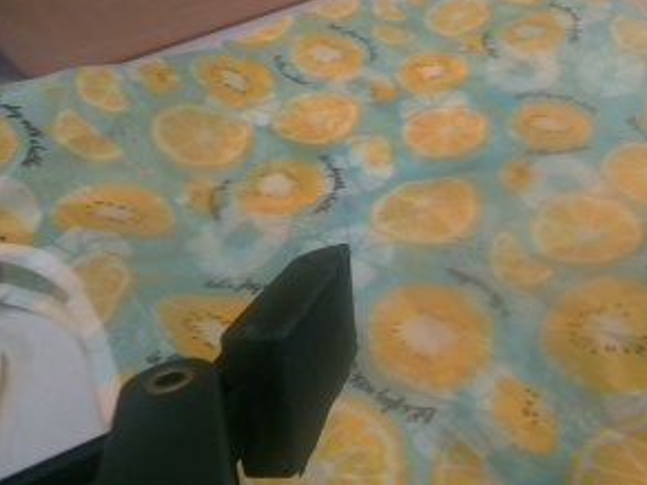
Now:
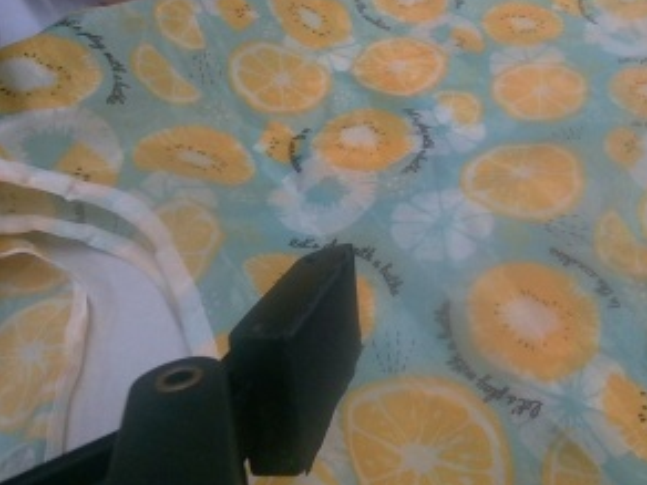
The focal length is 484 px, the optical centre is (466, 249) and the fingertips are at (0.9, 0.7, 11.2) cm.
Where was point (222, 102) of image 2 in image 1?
[143, 159]
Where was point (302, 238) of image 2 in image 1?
[217, 279]
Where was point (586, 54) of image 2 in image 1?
[487, 94]
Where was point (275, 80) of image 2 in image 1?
[197, 137]
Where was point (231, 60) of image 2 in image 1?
[153, 121]
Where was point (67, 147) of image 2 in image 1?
out of view
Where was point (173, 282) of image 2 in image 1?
[82, 327]
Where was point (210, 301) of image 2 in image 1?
[116, 341]
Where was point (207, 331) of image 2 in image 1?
[111, 368]
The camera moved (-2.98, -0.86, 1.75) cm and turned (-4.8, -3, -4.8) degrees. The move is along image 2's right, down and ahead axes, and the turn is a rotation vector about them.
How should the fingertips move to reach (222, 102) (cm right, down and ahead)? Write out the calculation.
Same point in image 1: (143, 159)
Lens distortion: small
Corrected for the turn = (143, 159) rotated by (4.8, 3, 4.8) degrees = (182, 94)
Shift in x = 182 − 222 = -40 px
Pixels from centre = 182 − 466 = -284 px
Depth = (focal length × move right − pixels from centre × move ahead) / shift = (484 × (-2.98) − (-284) × 1.75) / (-40) = (-1442.32 − (-497)) / (-40) = -945.32 / (-40) = 23.6 cm
Right of the camera = (x − centre x) × depth / focal length = (222 − 466) × 23.6 / 484 = -11.9 cm
Down from the camera = (y − centre y) × depth / focal length = (102 − 249) × 23.6 / 484 = -7.2 cm
Offset = (right, down, depth) − fingertips = (-11.9, -7.2, 23.6) − (0.9, 0.7, 11.2) = (-12.8, -7.9, 12.4) cm
Is that point where the fingertips would close? no
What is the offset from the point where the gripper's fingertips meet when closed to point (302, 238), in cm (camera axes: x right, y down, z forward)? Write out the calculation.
Same point in image 1: (217, 279)
Lens distortion: small
Corrected for the turn = (217, 279) rotated by (4.8, 3, 4.8) degrees = (248, 219)
Shift in x = 248 − 302 = -54 px
Pixels from centre = 248 − 466 = -218 px
Depth = (focal length × move right − pixels from centre × move ahead) / shift = (484 × (-2.98) − (-218) × 1.75) / (-54) = (-1442.32 − (-381.5)) / (-54) = -1060.82 / (-54) = 19.6 cm
Right of the camera = (x − centre x) × depth / focal length = (302 − 466) × 19.6 / 484 = -6.6 cm
Down from the camera = (y − centre y) × depth / focal length = (238 − 249) × 19.6 / 484 = -0.4 cm
Offset = (right, down, depth) − fingertips = (-6.6, -0.4, 19.6) − (0.9, 0.7, 11.2) = (-7.5, -1.1, 8.4) cm
Is that point where the fingertips would close? no
